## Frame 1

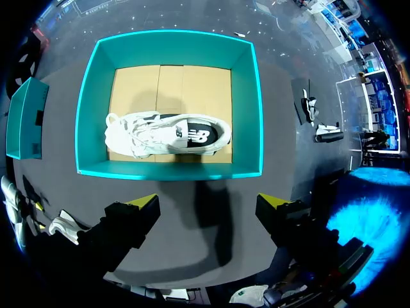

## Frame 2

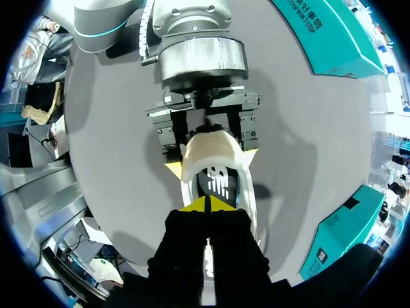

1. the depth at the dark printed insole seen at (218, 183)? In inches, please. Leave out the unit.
7.1
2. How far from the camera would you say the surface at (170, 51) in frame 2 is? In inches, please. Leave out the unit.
2.9
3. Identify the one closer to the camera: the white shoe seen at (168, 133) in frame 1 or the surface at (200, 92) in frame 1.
white shoe seen at (168, 133) in frame 1
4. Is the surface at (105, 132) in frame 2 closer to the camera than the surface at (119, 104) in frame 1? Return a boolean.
True
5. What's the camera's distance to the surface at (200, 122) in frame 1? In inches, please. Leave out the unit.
11.9
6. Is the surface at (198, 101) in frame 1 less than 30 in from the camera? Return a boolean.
True
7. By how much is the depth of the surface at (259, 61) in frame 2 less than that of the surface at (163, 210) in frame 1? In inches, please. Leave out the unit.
5.9
